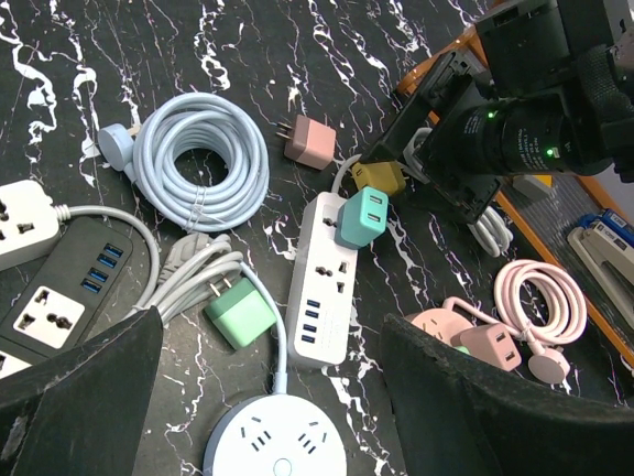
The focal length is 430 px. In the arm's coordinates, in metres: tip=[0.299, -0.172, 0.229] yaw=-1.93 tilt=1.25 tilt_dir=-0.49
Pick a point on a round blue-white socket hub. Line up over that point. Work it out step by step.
Round blue-white socket hub: pixel (273, 464)
Going straight down, the gripper lands at: (167, 379)
Offset right in the picture ≈ 0.078 m
Offset up in the picture ≈ -0.060 m
Picture right, in the arm's axes = (cos(yaw), sin(yaw)) = (cos(-1.93), sin(-1.93)) = (-0.352, -0.936)
Picture up, in the arm's axes = (-sin(yaw), cos(yaw)) = (0.936, -0.352)
Move = offset right · picture right + offset up · picture up = 0.078 · (-0.352, -0.936) + (-0.060) · (0.936, -0.352) = (-0.084, -0.052) m
New position = tip + move = (0.299, -0.172) + (-0.084, -0.052) = (0.215, -0.224) m
Distance to move = √((-0.084)² + (-0.052)²) = 0.099 m
Lined up already (within 0.02 m)? 0.099 ≥ 0.02, so no
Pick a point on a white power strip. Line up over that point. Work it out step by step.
White power strip: pixel (325, 281)
Going straight down, the gripper lands at: (167, 379)
Offset right in the picture ≈ 0.123 m
Offset up in the picture ≈ 0.087 m
Picture right, in the arm's axes = (cos(yaw), sin(yaw)) = (cos(-1.93), sin(-1.93)) = (-0.352, -0.936)
Picture up, in the arm's axes = (-sin(yaw), cos(yaw)) = (0.936, -0.352)
Move = offset right · picture right + offset up · picture up = 0.123 · (-0.352, -0.936) + 0.087 · (0.936, -0.352) = (0.038, -0.146) m
New position = tip + move = (0.299, -0.172) + (0.038, -0.146) = (0.337, -0.318) m
Distance to move = √(0.038² + (-0.146)²) = 0.151 m
Lined up already (within 0.02 m)? 0.151 ≥ 0.02, so no
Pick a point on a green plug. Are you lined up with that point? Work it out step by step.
Green plug: pixel (236, 312)
Going straight down, the gripper lands at: (167, 379)
Offset right in the picture ≈ 0.045 m
Offset up in the picture ≈ 0.052 m
Picture right, in the arm's axes = (cos(yaw), sin(yaw)) = (cos(-1.93), sin(-1.93)) = (-0.352, -0.936)
Picture up, in the arm's axes = (-sin(yaw), cos(yaw)) = (0.936, -0.352)
Move = offset right · picture right + offset up · picture up = 0.045 · (-0.352, -0.936) + 0.052 · (0.936, -0.352) = (0.033, -0.060) m
New position = tip + move = (0.299, -0.172) + (0.033, -0.060) = (0.332, -0.232) m
Distance to move = √(0.033² + (-0.060)²) = 0.068 m
Lined up (within 0.02 m)? 0.068 ≥ 0.02, so no
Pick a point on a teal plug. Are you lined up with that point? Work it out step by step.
Teal plug: pixel (364, 216)
Going straight down, the gripper lands at: (167, 379)
Offset right in the picture ≈ 0.137 m
Offset up in the picture ≈ 0.131 m
Picture right, in the arm's axes = (cos(yaw), sin(yaw)) = (cos(-1.93), sin(-1.93)) = (-0.352, -0.936)
Picture up, in the arm's axes = (-sin(yaw), cos(yaw)) = (0.936, -0.352)
Move = offset right · picture right + offset up · picture up = 0.137 · (-0.352, -0.936) + 0.131 · (0.936, -0.352) = (0.074, -0.174) m
New position = tip + move = (0.299, -0.172) + (0.074, -0.174) = (0.373, -0.346) m
Distance to move = √(0.074² + (-0.174)²) = 0.189 m
Lined up (within 0.02 m)? 0.189 ≥ 0.02, so no
